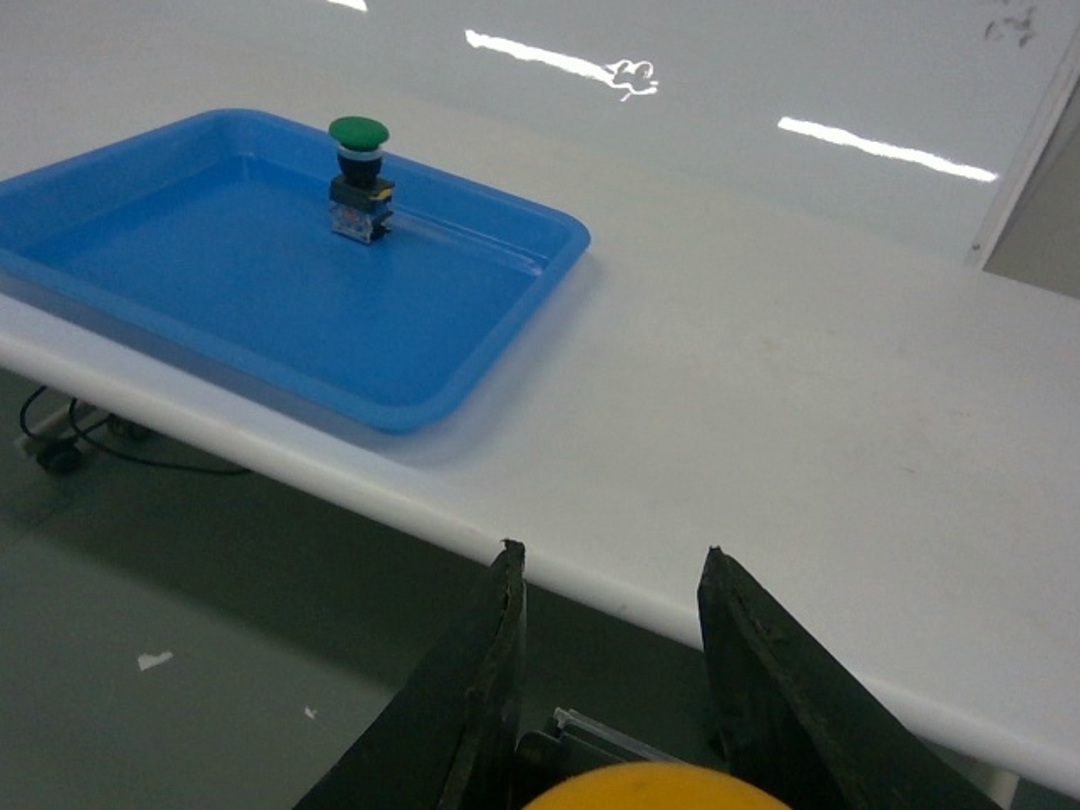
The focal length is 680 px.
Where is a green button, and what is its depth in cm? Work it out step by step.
Location: (358, 134)
Opposite edges: (329, 134), (388, 134)
Span in pixels = 388 - 329 = 59 px
True span ≈ 3.7 cm
Distance from the camera = focal length · true span / span in pixels = 680 · 3.7 / 59 = 42.6 cm
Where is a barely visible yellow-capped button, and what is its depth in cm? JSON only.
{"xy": [635, 785], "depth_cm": 6.3}
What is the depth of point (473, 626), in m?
0.081
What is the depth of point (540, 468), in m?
0.349
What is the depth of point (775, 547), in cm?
34.0
